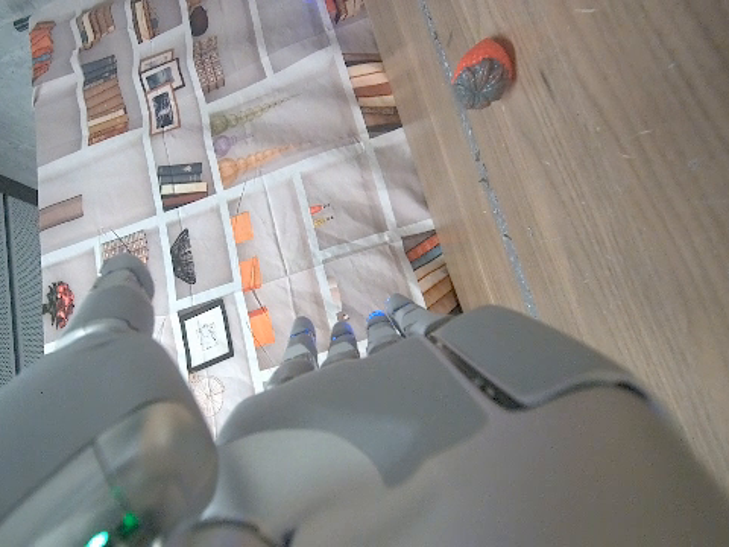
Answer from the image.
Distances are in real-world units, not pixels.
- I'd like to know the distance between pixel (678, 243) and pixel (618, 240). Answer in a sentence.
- It comes to 1.4 inches.
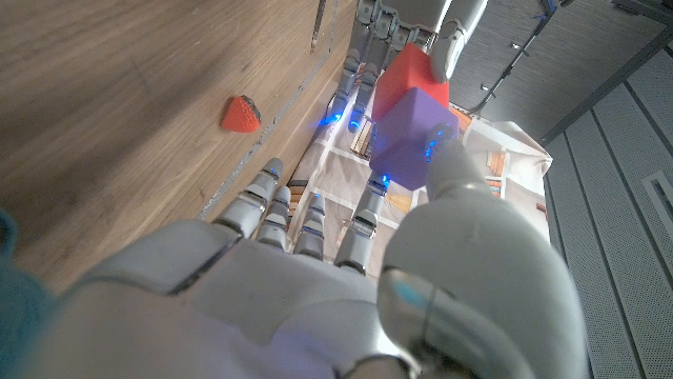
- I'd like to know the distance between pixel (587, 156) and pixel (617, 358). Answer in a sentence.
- It comes to 42.1 inches.
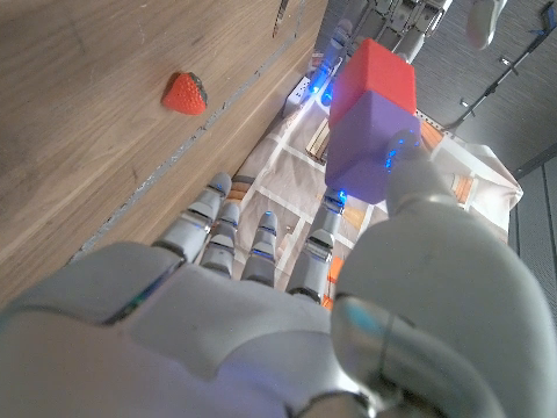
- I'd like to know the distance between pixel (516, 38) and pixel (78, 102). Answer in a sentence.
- It comes to 76.2 inches.
